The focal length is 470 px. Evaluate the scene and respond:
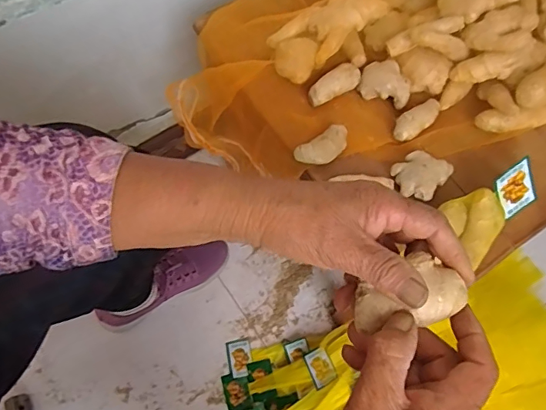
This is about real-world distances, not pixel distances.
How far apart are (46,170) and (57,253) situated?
0.059 m

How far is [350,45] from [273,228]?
32.5 centimetres

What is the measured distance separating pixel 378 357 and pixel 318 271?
636mm

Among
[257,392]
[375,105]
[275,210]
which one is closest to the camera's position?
[275,210]

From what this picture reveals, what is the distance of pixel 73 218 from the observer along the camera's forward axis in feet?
0.980

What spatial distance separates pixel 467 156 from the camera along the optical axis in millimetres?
498

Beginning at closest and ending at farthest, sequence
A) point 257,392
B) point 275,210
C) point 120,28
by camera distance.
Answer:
point 275,210, point 120,28, point 257,392

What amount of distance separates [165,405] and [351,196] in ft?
2.156

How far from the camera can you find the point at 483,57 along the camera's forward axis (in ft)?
1.622

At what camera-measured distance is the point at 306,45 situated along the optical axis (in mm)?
516

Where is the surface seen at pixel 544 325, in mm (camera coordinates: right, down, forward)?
(474, 210, 825)

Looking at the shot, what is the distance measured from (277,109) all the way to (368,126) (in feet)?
0.330

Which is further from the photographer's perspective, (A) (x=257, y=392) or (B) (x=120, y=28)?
(A) (x=257, y=392)

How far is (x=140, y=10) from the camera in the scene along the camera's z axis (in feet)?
2.098

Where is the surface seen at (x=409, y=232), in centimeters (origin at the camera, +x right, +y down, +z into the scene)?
(8.3, 1.7, 28.9)

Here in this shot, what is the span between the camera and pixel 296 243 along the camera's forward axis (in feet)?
0.920

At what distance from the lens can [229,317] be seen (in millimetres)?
858

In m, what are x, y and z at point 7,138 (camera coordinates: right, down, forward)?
(-0.172, -0.043, 0.306)

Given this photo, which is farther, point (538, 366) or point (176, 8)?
point (538, 366)

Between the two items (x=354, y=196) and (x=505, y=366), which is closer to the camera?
(x=354, y=196)

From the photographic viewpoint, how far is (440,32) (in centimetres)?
48.9

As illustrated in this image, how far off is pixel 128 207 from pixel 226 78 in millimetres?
270

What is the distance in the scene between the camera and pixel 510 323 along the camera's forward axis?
32.31 inches
